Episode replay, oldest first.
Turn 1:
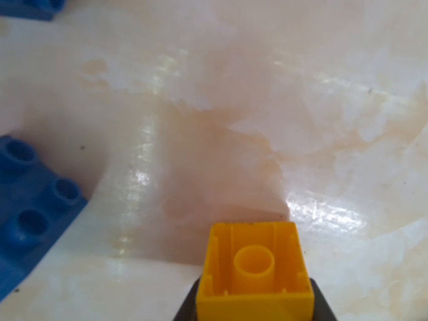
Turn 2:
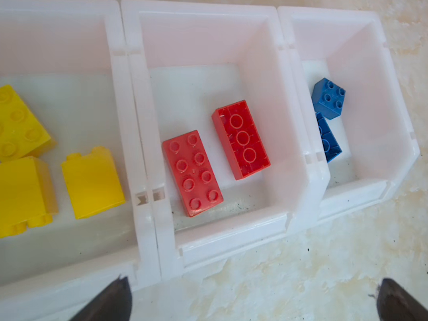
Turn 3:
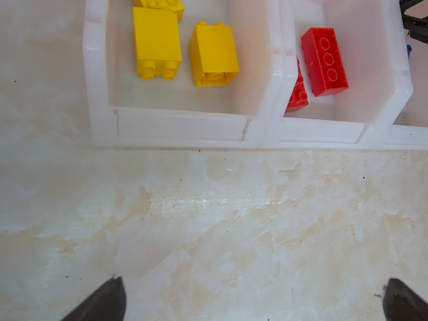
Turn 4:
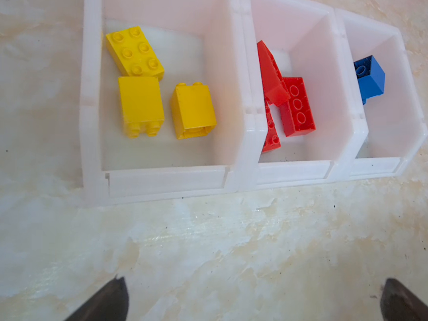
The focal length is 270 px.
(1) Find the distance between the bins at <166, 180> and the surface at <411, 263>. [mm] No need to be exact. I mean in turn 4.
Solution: roughly 353 mm
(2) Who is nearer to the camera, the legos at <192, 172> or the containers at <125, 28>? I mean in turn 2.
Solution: It looks like the containers is nearer.
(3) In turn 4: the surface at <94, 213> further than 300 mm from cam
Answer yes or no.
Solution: No.
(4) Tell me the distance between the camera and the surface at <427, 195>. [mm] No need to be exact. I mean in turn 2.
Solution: It's roughly 321 mm from the lens.
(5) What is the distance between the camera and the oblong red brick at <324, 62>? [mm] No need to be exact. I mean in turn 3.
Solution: Close to 255 mm.
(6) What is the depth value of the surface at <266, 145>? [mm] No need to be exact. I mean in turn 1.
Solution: Roughly 93 mm from the viewpoint.
